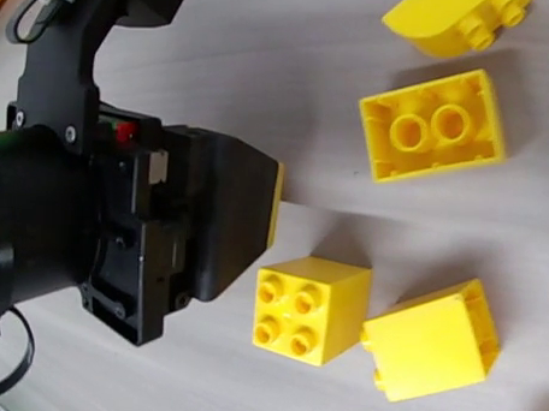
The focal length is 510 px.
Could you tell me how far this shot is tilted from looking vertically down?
34°
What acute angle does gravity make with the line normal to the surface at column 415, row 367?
2°
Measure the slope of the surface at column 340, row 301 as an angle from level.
89°
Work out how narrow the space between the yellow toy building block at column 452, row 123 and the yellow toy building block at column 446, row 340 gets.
40 mm
